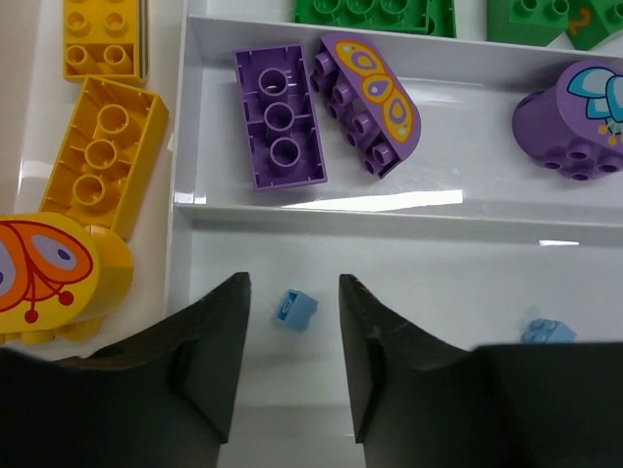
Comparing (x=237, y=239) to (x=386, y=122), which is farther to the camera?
(x=237, y=239)

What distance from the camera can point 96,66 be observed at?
16.9 centimetres

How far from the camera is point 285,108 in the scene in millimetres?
167

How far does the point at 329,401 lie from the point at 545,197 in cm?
15.2

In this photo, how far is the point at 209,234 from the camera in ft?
0.590

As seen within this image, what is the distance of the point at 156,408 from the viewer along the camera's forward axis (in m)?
0.062

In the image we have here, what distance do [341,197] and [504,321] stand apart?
103 millimetres

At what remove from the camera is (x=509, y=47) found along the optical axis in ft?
0.567

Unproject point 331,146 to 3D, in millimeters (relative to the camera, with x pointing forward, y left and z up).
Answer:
(191, -10, 43)

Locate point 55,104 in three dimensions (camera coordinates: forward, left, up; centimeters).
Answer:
(18.2, 12.2, 6.2)

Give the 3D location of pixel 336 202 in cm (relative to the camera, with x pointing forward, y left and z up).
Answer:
(18.8, -1.2, 1.5)

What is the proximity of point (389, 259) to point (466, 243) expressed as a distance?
0.135 ft

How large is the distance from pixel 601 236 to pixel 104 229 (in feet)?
0.742

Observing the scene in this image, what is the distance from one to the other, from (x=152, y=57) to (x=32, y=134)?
0.067 m

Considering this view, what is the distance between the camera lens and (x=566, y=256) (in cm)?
19.6

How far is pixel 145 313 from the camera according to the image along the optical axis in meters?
0.176

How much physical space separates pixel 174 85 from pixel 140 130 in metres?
0.034

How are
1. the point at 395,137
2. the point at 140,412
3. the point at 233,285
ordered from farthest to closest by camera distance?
the point at 395,137 → the point at 233,285 → the point at 140,412

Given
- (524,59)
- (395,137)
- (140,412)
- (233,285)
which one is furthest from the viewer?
(524,59)

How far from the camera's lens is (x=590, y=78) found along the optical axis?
0.567ft

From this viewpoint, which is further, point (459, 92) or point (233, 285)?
point (459, 92)

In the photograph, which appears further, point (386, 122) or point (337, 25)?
point (337, 25)

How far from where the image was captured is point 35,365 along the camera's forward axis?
40 millimetres
